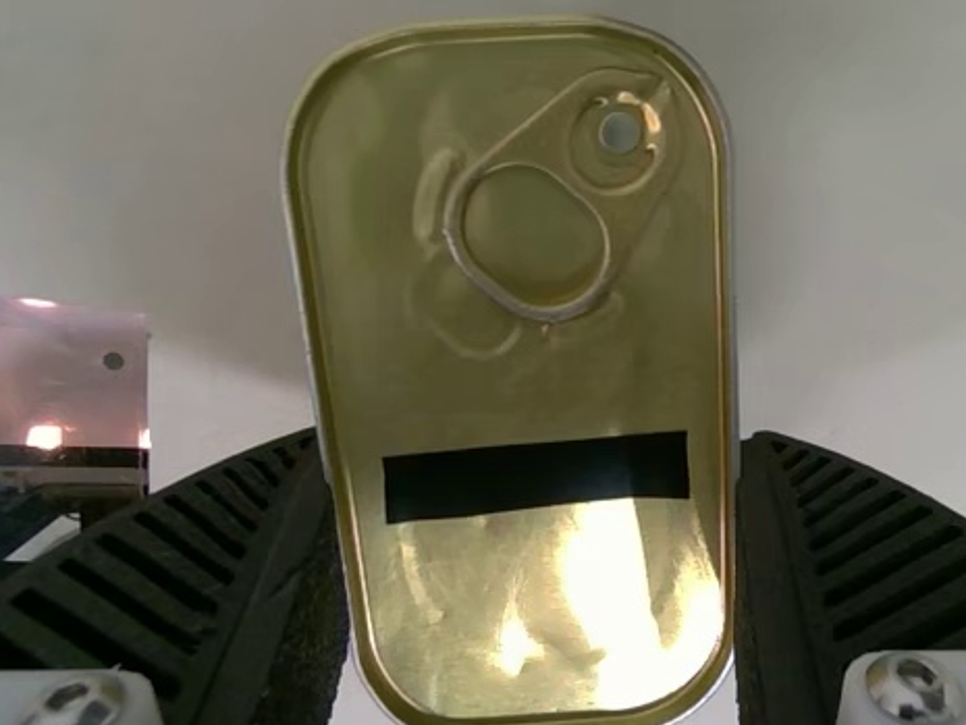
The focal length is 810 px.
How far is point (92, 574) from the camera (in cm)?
8.6
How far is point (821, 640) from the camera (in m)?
0.081
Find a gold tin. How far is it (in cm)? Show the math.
Position in the image: (510, 185)
Opposite edges: (316, 393), (731, 368)
Apparent span = sqrt((731 - 316)^2 + (393 - 368)^2) = 416 px
Real span ≈ 5.7 cm
Depth = focal length * real span / apparent span = 810 * 5.7 / 416 = 11.1 cm
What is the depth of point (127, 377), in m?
0.140
